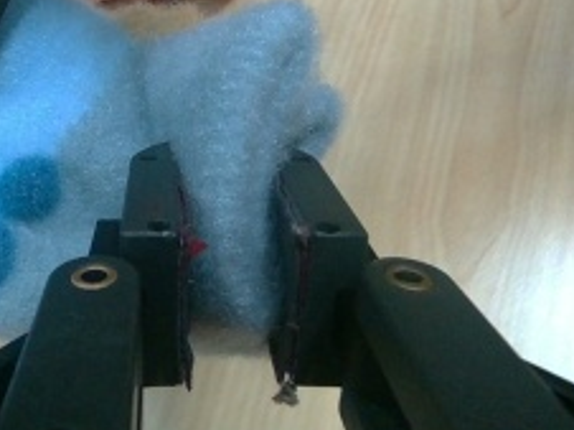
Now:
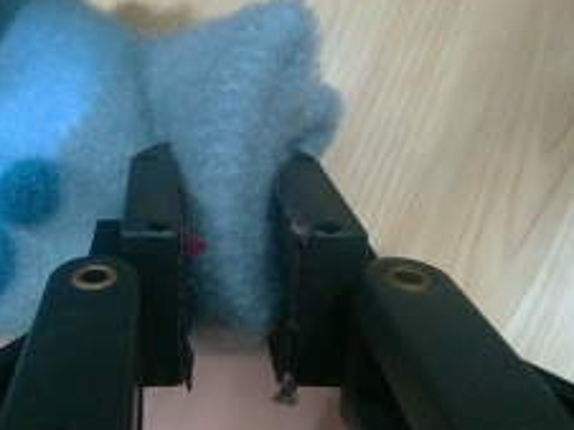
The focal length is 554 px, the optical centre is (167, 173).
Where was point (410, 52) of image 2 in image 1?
hidden
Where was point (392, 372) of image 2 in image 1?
on the gripper
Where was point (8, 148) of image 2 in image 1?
moved
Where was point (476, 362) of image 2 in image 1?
on the gripper
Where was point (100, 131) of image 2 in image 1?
moved
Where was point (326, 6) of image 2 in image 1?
hidden
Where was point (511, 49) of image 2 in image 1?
hidden
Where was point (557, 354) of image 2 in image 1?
out of view
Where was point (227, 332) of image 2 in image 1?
on the gripper
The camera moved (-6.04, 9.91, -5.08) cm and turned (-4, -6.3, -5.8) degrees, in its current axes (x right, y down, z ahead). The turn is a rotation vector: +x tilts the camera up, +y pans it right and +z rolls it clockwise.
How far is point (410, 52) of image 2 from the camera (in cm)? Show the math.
In image 1: hidden, so can't triangulate
Depth ~ 26.6 cm
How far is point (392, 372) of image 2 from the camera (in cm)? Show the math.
In image 1: it moves with the camera, so can't triangulate
Depth ~ 6.2 cm
